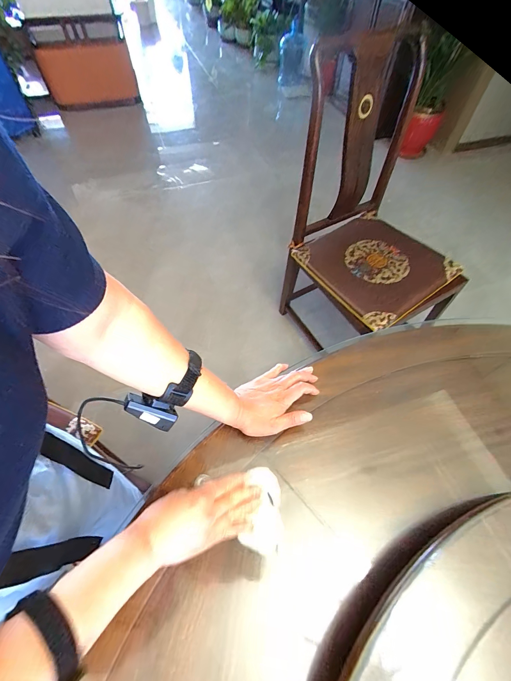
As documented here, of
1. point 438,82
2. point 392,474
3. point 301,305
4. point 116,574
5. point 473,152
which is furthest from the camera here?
point 473,152

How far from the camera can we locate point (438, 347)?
56.5 cm

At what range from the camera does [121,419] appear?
3.865 feet

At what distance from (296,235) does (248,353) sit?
0.608 meters

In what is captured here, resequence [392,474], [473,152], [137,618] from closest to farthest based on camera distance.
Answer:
[137,618] → [392,474] → [473,152]

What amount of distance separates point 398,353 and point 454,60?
2.338 meters

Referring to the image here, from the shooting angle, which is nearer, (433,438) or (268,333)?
(433,438)

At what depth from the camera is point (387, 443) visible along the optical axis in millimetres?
471

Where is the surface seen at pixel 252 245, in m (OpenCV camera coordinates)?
(-0.013, -0.504, 1.602)

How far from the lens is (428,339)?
0.572 meters

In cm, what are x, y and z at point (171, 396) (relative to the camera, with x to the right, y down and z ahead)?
(-10.5, 7.0, 37.8)

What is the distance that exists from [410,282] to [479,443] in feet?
2.247

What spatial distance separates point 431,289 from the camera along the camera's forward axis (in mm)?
1011

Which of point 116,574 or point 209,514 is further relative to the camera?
point 209,514

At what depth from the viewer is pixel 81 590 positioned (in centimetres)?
27.9

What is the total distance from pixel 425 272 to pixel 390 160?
470 millimetres

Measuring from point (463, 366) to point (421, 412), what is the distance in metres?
0.135

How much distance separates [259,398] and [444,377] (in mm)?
333

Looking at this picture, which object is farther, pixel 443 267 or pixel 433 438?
pixel 443 267

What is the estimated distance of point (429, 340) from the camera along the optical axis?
57.2cm

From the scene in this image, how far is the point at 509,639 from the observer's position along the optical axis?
575 millimetres

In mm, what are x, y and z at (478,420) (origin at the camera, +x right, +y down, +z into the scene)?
(360, 129, 489)

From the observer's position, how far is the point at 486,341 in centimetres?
56.7
